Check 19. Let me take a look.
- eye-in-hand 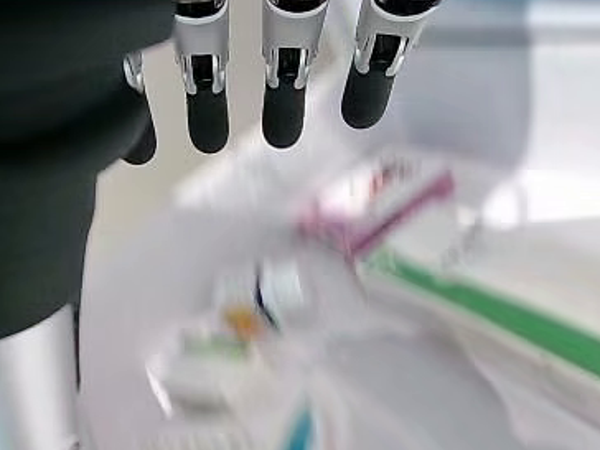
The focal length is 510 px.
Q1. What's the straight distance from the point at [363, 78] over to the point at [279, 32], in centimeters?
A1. 2.5 cm

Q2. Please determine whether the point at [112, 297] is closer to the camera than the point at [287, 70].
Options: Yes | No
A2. No

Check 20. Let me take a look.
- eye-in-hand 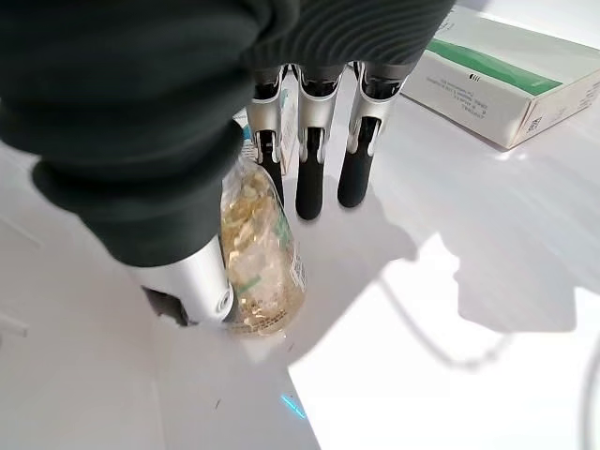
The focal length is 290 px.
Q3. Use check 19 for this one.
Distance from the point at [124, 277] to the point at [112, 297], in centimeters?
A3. 1.7 cm

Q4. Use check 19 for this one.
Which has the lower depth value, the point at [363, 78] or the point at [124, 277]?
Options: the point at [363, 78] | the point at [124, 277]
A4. the point at [363, 78]

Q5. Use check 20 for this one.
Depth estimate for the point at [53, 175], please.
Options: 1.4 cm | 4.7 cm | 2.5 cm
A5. 4.7 cm

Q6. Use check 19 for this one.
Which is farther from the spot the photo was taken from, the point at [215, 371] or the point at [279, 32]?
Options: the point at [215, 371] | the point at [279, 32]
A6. the point at [215, 371]

